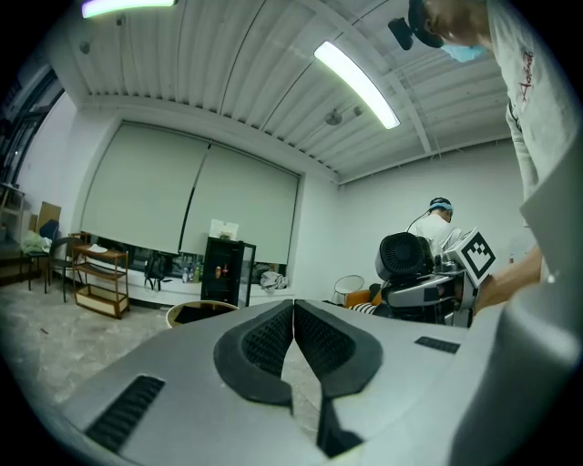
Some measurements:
(1) Distance of the surface at (402, 127) from the lens? In cm, please.
Solution: 146 centimeters
(2) Checking: how far is the surface at (195, 140) from my camera right now? In cm, please.
Solution: 171 centimeters
(3) If I'm looking through this camera, how far away is the surface at (352, 163)? In cm, please.
Solution: 264 centimeters
(4) Distance from camera to the surface at (307, 179): does it exceed 170 centimeters? (yes/no)
Solution: yes
(5) How much distance separates the camera from the surface at (222, 126)? In cm, please.
Solution: 172 centimeters
(6) What distance separates the surface at (398, 170) from the camera? In cm, please.
Solution: 214 centimeters
(7) How far back from the lens is the surface at (311, 305)? In cm, please.
Solution: 9 centimeters
